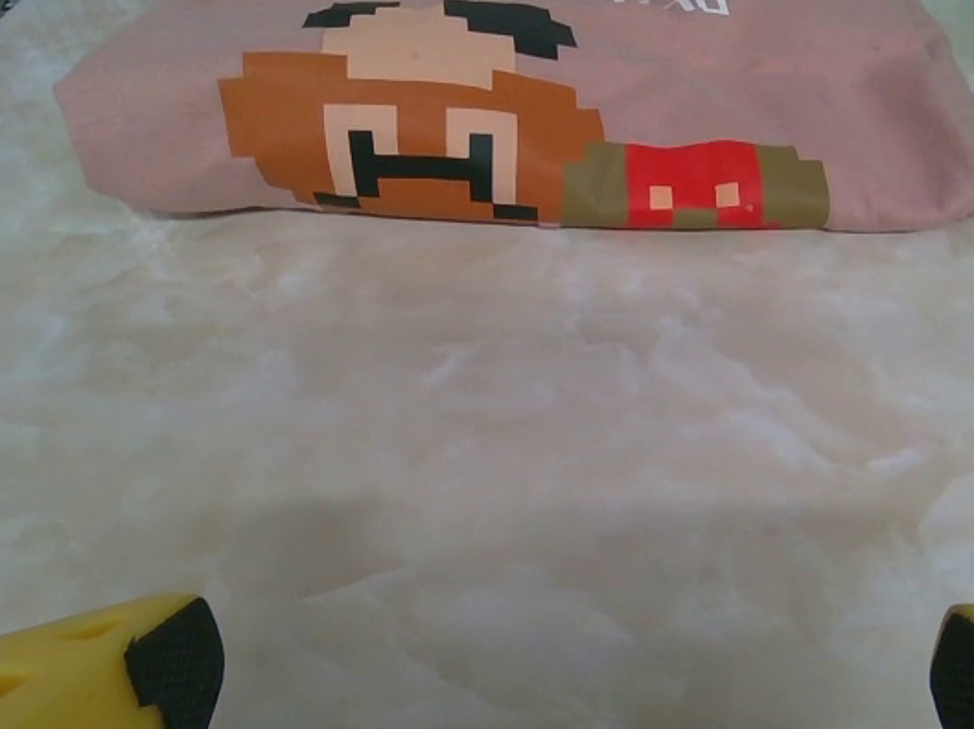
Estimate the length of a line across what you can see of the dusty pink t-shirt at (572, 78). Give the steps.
Real size ~ 29.5 cm
Opposite edges: (67, 78), (962, 78)
Size in pixels = 962 - 67 = 895 px
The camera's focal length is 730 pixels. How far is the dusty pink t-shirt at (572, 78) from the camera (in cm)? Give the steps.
Distance = focal length * real size / size in pixels = 730 * 29.5 / 895 = 24.1 cm
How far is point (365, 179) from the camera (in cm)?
21.8
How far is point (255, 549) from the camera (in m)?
0.164
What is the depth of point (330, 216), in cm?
23.7
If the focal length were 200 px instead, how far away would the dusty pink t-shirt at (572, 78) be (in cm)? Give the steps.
Distance = focal length * real size / size in pixels = 200 * 29.5 / 895 = 6.6 cm
